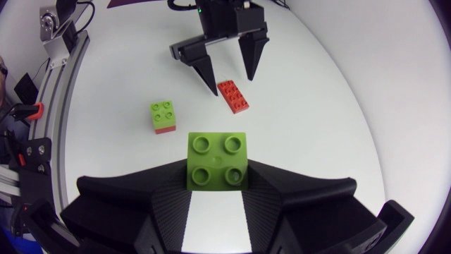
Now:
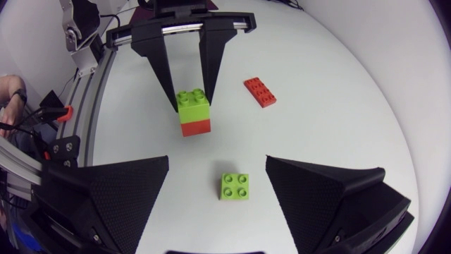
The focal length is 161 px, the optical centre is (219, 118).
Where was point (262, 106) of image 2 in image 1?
[233, 112]
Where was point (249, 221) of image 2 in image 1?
[216, 227]
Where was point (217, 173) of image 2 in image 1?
hidden
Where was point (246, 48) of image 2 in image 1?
[225, 46]
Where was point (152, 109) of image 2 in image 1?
[122, 108]
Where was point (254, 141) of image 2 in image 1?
hidden
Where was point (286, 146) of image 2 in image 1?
[254, 155]
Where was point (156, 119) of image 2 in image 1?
[125, 120]
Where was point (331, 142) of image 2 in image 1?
[300, 152]
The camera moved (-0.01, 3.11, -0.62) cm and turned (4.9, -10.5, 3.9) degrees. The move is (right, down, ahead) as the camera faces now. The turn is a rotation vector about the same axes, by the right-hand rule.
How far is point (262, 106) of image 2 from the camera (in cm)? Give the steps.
Same point in image 1: (233, 112)
Lens distortion: small
Without the rotation = (233, 112) rotated by (-4.9, 10.5, -3.9) degrees = (264, 124)
Parallax in y = 124 − 106 = 18 px
Pixels from centre = 124 − 118 = 6 px
Depth = (focal length × move down − pixels from centre × move ahead) / parallax = (161 × 3.11 − 6 × (-0.62)) / 18 = (500.71 − (-3.72)) / 18 = 504.43 / 18 = 28.0 cm
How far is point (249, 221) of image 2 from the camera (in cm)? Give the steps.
Same point in image 1: (216, 227)
Lens distortion: too large to triangulate
Depth ≈ 17.9 cm
